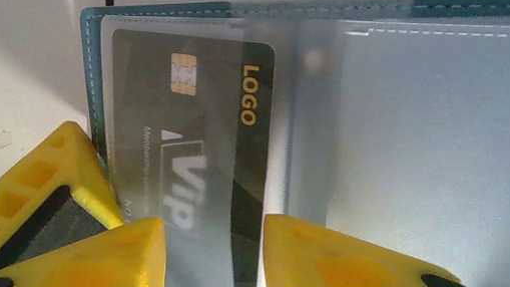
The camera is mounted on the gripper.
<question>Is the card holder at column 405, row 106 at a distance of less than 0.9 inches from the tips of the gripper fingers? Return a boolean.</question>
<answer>false</answer>
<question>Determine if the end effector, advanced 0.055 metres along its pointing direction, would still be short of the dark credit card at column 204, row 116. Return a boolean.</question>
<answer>false</answer>
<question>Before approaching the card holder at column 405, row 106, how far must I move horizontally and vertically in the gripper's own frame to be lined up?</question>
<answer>1.7 inches right, 1.2 inches up</answer>
